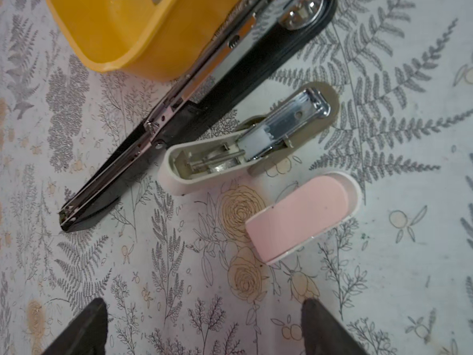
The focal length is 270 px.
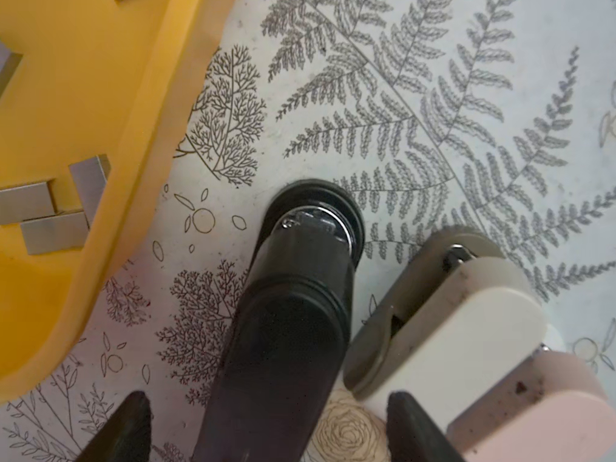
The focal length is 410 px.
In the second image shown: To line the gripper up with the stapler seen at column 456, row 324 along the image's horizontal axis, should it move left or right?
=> right
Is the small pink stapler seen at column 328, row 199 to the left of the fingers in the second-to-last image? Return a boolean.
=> false
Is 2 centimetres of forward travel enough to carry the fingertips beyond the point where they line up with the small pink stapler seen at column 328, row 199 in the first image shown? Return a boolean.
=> false
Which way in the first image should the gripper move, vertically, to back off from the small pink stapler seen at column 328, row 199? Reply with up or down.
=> down
